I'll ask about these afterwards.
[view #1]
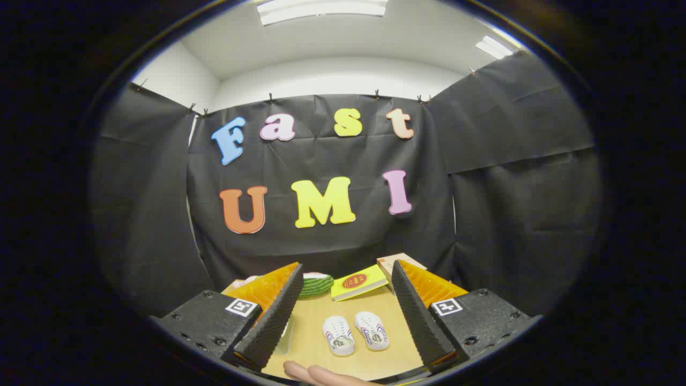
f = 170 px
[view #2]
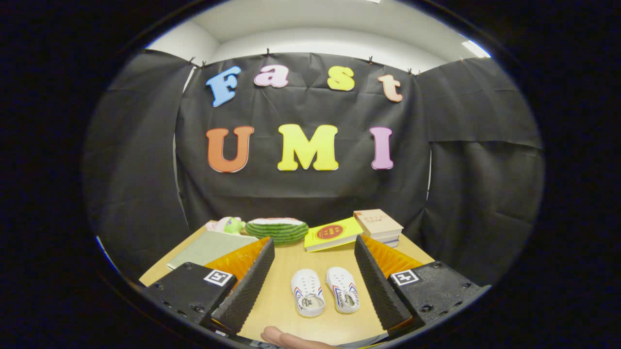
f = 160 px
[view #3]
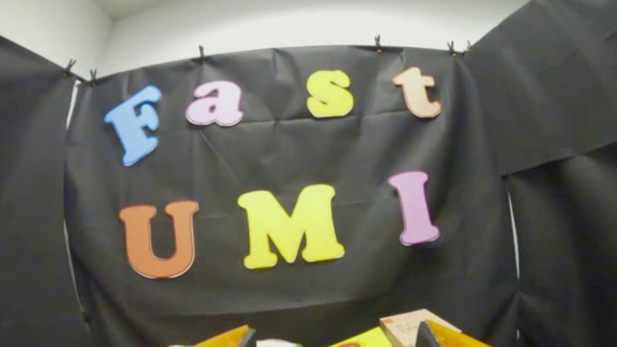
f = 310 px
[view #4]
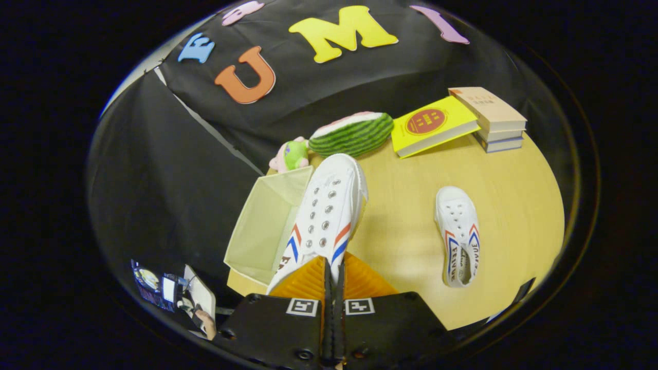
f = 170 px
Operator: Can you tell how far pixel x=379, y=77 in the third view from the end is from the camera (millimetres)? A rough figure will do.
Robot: The camera is 863 mm from pixel x=379, y=77 in the third view from the end.
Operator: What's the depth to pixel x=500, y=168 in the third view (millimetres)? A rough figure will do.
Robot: It's about 1127 mm away.
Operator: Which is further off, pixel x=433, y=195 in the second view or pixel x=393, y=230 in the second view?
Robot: Pixel x=433, y=195 in the second view is the more distant one.
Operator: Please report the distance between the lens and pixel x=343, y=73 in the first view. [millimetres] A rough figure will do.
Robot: Pixel x=343, y=73 in the first view sits about 1218 mm away.
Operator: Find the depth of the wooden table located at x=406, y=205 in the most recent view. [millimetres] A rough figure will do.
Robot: Estimated at 360 mm.
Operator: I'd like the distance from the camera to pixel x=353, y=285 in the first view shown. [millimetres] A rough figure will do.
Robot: 697 mm, roughly.
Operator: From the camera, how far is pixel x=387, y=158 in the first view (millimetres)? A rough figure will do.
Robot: About 1073 mm.
